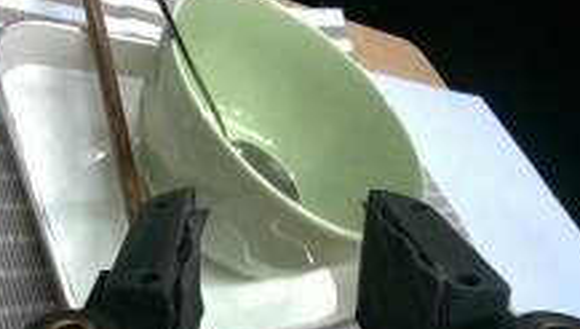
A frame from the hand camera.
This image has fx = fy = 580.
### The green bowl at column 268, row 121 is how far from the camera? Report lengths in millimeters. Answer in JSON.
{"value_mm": 278}

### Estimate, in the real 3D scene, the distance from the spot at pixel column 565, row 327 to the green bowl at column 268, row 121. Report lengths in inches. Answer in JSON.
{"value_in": 8.4}

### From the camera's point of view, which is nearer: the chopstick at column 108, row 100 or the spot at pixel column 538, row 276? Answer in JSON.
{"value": "chopstick at column 108, row 100"}

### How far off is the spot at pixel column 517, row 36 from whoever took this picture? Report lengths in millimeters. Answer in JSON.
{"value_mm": 1341}

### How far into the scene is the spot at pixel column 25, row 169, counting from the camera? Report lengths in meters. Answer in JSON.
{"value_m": 0.185}

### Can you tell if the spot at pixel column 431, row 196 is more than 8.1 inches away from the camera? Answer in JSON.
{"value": true}

